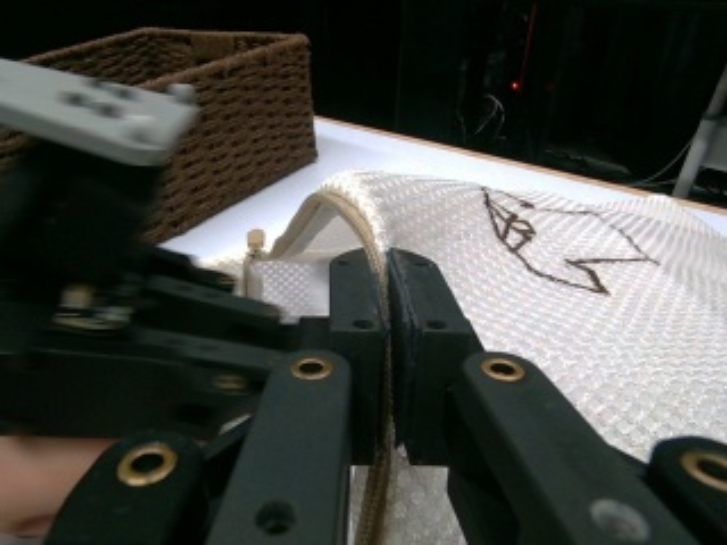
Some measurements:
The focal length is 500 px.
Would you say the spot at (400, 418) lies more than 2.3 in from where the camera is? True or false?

true

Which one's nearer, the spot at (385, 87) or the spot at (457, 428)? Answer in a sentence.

That's the spot at (457, 428).

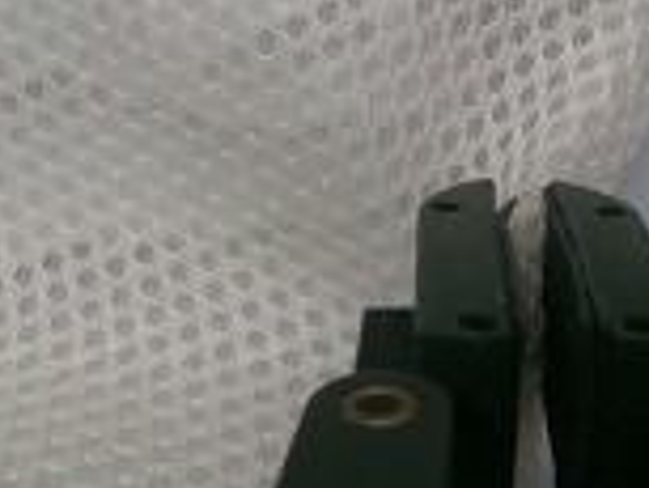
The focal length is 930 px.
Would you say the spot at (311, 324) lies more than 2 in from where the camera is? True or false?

true

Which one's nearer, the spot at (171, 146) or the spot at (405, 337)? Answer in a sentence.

That's the spot at (405, 337).

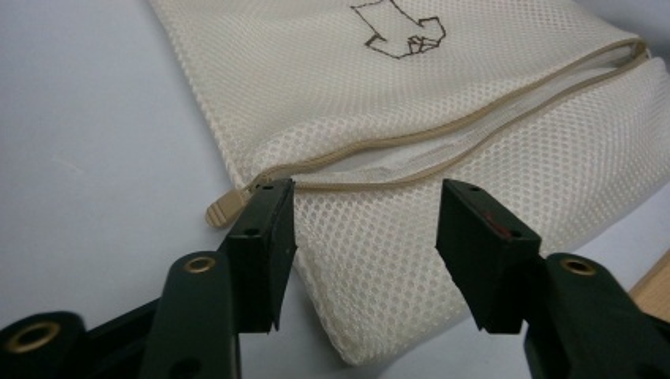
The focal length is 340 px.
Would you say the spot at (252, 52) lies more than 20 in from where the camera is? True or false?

false

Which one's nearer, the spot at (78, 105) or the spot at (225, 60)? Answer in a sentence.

That's the spot at (78, 105).

